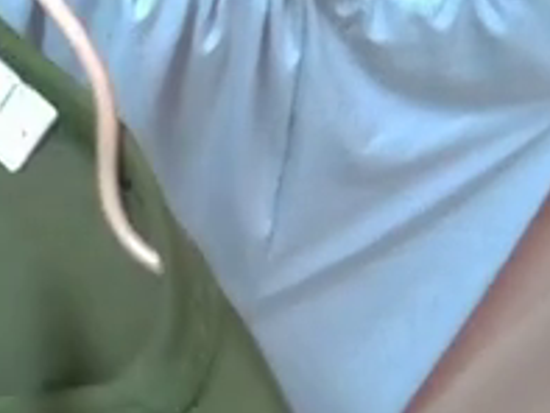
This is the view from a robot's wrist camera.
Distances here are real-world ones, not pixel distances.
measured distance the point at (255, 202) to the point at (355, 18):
14.0 cm
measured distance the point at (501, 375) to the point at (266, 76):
50.1 cm
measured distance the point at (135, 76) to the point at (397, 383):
38.3 cm
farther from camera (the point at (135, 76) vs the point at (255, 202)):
the point at (255, 202)
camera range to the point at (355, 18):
46.7 cm
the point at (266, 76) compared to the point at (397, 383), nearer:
the point at (266, 76)
